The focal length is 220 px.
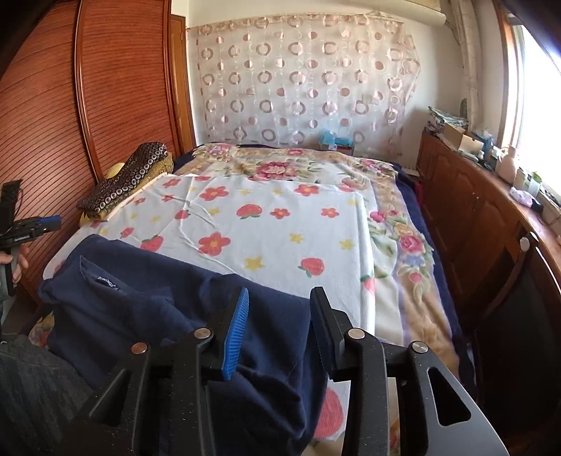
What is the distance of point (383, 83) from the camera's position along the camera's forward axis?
1.442 meters

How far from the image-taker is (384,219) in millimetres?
768

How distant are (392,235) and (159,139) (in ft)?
4.593

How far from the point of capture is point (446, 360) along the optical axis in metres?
0.337

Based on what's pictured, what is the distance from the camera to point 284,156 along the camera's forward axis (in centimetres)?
130.1

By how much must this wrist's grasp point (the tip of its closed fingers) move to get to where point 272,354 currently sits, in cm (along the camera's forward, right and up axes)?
(4.1, -0.6, -6.4)

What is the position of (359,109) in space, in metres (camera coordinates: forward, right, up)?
(1.686, 0.759, 1.226)

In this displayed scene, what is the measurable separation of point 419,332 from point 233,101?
2361mm

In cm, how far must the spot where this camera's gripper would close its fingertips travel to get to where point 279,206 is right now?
24.3

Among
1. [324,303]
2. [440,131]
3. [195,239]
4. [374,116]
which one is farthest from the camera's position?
[374,116]

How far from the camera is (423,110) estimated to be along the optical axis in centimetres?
147.6

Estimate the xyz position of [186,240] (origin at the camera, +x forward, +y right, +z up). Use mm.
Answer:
(298, -136, -1)

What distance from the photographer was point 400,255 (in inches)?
24.19

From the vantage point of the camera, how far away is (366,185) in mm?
990

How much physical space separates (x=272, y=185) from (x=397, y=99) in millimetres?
1966

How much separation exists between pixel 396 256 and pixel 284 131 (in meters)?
1.830

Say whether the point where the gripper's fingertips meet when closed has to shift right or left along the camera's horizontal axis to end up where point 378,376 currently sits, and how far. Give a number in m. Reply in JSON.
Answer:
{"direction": "right", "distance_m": 0.030}

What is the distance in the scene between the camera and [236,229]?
0.313 m

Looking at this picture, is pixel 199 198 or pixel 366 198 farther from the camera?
pixel 366 198

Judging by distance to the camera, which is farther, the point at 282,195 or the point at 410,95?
the point at 410,95

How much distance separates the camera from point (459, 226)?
108.0cm

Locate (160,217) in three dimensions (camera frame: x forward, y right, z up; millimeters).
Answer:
(350, -215, 39)

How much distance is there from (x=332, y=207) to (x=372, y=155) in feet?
6.330

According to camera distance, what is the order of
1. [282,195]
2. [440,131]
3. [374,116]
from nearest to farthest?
[282,195], [440,131], [374,116]

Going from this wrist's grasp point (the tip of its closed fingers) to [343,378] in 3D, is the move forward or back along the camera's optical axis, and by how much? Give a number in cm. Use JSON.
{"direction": "back", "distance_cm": 6.7}

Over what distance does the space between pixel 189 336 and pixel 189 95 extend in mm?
2620

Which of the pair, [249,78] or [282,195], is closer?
[282,195]
